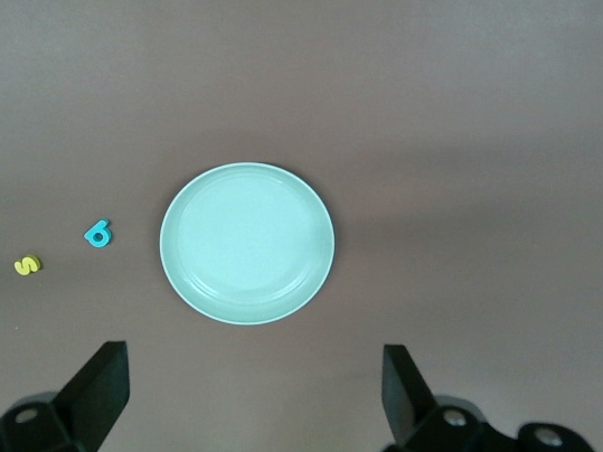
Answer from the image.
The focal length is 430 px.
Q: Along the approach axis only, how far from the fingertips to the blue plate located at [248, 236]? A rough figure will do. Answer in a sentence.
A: Along the gripper's pointing direction, the blue plate located at [248, 236] lies ahead of the fingertips by 35 cm.
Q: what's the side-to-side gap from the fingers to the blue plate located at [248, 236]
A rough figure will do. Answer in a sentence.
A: Taken left-right from the claw, the blue plate located at [248, 236] is located 3 cm to the left.
